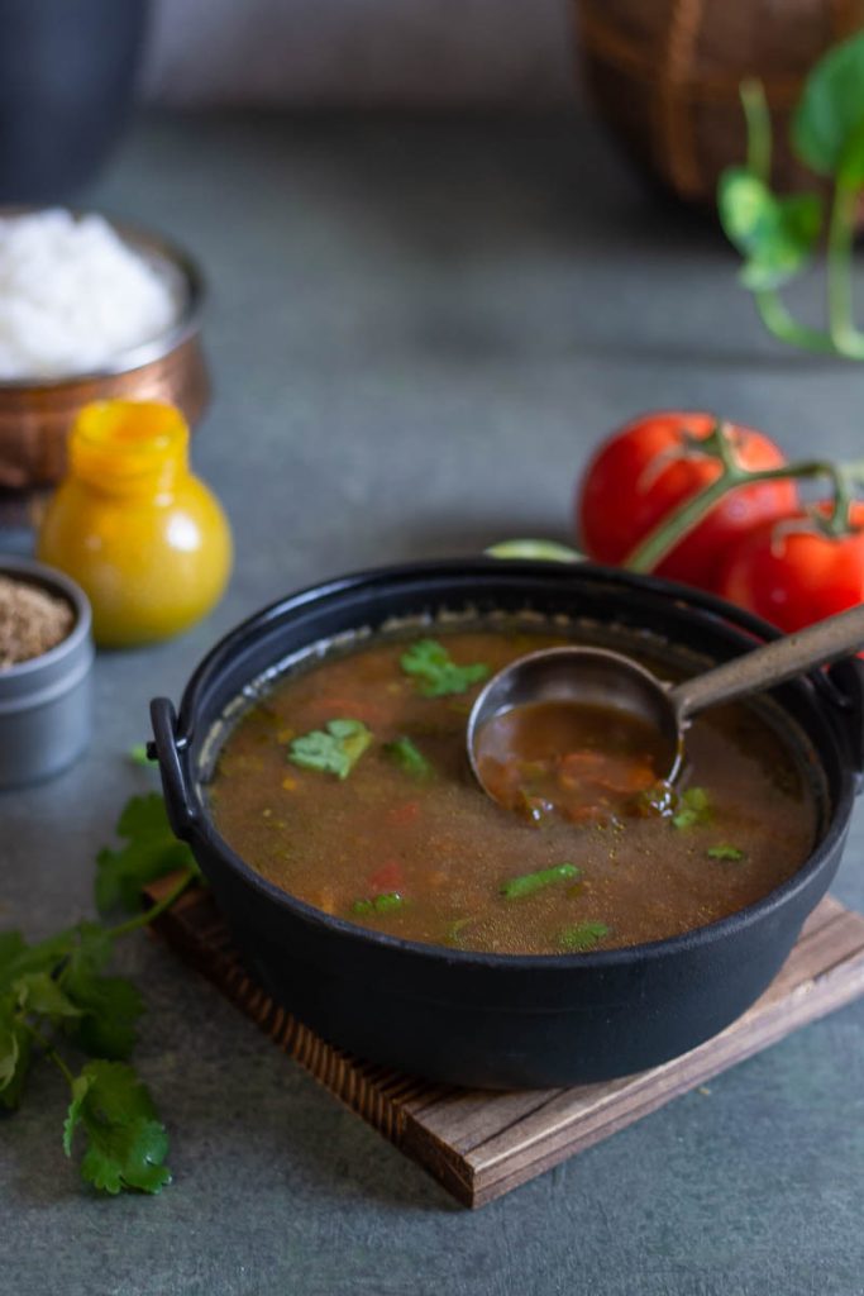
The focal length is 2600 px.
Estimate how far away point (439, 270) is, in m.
1.15
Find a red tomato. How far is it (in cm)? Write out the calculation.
Location: (664, 486)
Edge pixels: (577, 499), (795, 486)
Apparent size = sqrt((795 - 577)^2 + (499 - 486)^2) = 218 px
Real size: about 7.2 cm
Depth = focal length * real size / apparent size = 2600 * 7.2 / 218 = 85.9 cm
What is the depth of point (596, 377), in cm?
104.7
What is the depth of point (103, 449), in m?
0.81
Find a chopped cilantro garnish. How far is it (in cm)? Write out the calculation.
Location: (439, 668)
Edge pixels: (400, 657), (478, 682)
Apparent size = sqrt((478 - 400)^2 + (682 - 657)^2) = 82 px
Real size: about 2.3 cm
Depth = focal length * real size / apparent size = 2600 * 2.3 / 82 = 72.9 cm
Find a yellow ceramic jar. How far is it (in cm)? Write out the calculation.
Location: (137, 523)
Edge pixels: (113, 400), (160, 637)
Apparent size = sqrt((160 - 113)^2 + (637 - 400)^2) = 242 px
Real size: about 7.6 cm
Depth = focal length * real size / apparent size = 2600 * 7.6 / 242 = 81.7 cm
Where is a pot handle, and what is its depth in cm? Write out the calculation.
Location: (171, 767)
Edge pixels: (158, 697), (185, 841)
Apparent size = sqrt((185 - 158)^2 + (841 - 697)^2) = 147 px
Real size: about 3.6 cm
Depth = focal length * real size / apparent size = 2600 * 3.6 / 147 = 63.7 cm
